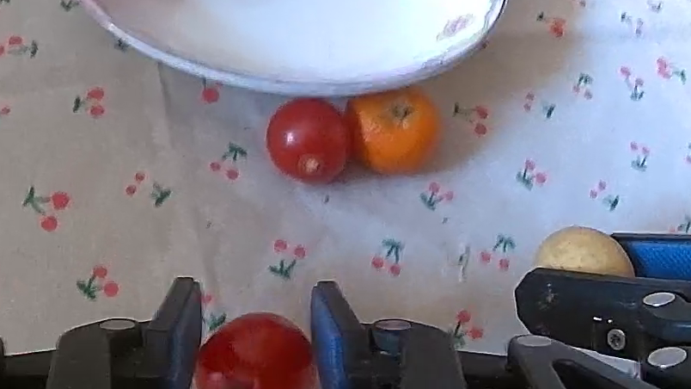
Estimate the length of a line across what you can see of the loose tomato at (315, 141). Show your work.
True span ≈ 2.8 cm
Endpoints: (266, 141), (351, 141)
Span in the image = 351 - 266 = 85 px
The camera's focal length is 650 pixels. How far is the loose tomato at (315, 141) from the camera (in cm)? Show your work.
Depth = focal length * true span / span in the image = 650 * 2.8 / 85 = 21.4 cm
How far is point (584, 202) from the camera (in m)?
0.226
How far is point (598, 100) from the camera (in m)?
0.254
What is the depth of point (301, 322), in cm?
19.2
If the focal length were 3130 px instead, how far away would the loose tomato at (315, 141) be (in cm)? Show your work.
Depth = focal length * true span / span in the image = 3130 * 2.8 / 85 = 103.1 cm
